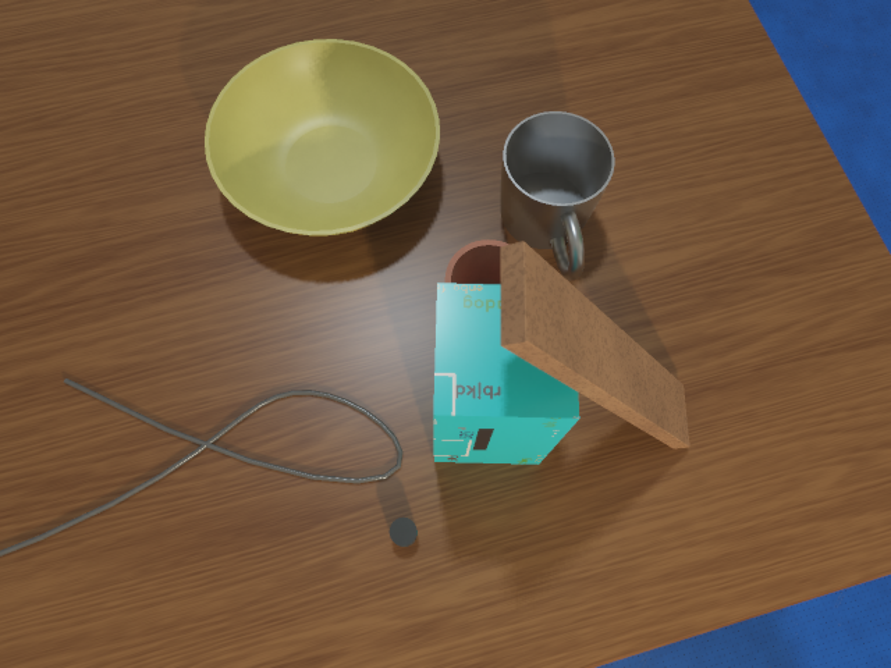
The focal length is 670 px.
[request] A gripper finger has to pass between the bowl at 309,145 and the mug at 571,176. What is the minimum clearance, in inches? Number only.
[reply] 2
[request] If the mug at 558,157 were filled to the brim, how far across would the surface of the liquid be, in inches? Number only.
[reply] 3
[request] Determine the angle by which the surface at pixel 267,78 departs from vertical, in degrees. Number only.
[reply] 33
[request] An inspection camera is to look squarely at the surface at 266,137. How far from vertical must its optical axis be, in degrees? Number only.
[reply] 35
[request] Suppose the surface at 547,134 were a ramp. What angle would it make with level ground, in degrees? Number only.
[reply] 87
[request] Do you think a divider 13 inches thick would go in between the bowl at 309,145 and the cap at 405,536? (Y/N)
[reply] N
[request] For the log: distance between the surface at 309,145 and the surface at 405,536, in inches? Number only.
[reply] 12
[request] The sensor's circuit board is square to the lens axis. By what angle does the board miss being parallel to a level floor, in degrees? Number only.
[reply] 20
